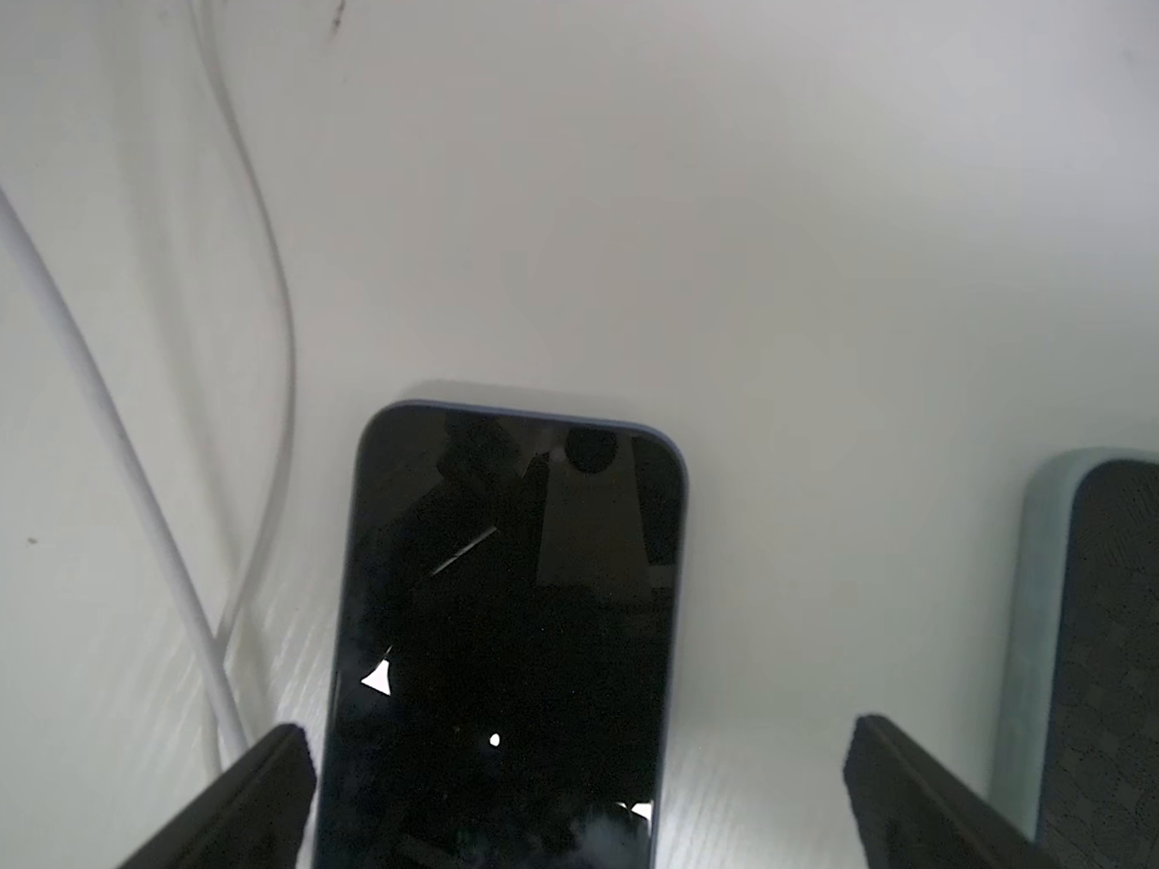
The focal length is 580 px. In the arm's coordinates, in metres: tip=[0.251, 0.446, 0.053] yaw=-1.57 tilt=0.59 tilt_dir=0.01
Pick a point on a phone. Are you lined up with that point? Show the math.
Phone: at (516, 636)
Going straight down, the gripper lands at: (579, 697)
Gap right in the image ~ -0.013 m
Gap up in the image ~ 0.012 m
Image right, in the arm's axes = (cos(yaw), sin(yaw)) = (cos(-1.57), sin(-1.57)) = (0.001, -1.000)
Image up, in the arm's axes = (-sin(yaw), cos(yaw)) = (1.000, 0.001)
Move = gap right * image right + gap up * image up = -0.013 * (0.001, -1.000) + 0.012 * (1.000, 0.001) = (0.012, 0.013) m
New position = tip + move = (0.251, 0.446) + (0.012, 0.013) = (0.263, 0.459) m
Length of the move = sqrt(0.012**2 + 0.013**2) = 0.018 m
Lined up (within 0.02 m)? 0.018 < 0.02, so yes
